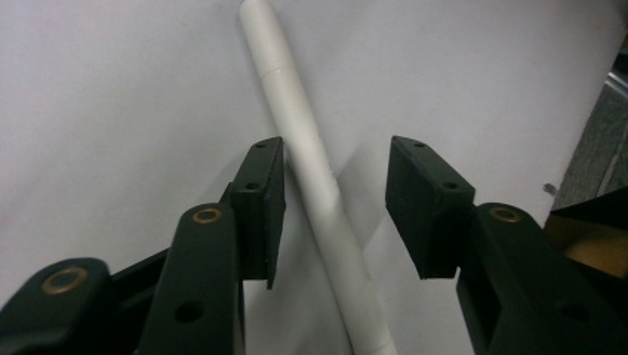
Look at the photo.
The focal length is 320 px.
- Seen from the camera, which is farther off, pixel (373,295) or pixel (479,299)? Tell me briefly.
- Looks like pixel (373,295).
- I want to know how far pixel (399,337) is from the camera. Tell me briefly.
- About 10.8 centimetres.
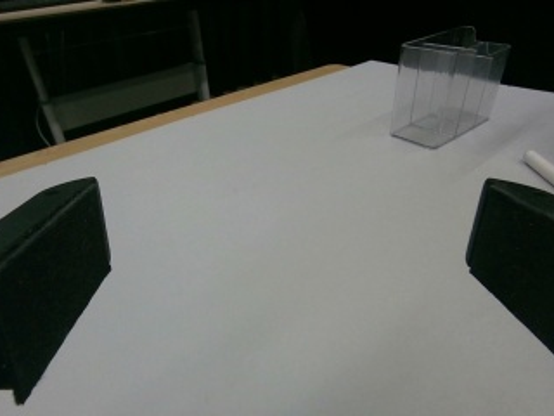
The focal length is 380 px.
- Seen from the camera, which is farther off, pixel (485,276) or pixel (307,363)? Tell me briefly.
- Looks like pixel (307,363).
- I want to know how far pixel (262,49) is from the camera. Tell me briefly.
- About 272.3 centimetres.
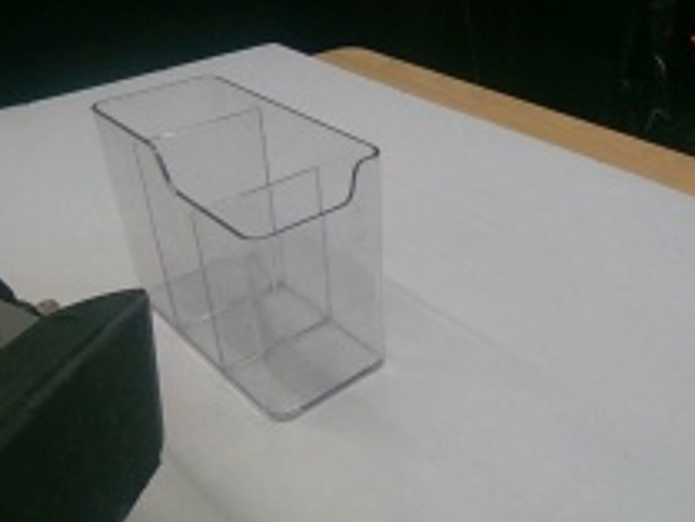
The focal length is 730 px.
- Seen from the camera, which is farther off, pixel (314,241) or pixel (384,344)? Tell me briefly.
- Looks like pixel (384,344).
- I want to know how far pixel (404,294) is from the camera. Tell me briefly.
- About 36.9 centimetres.
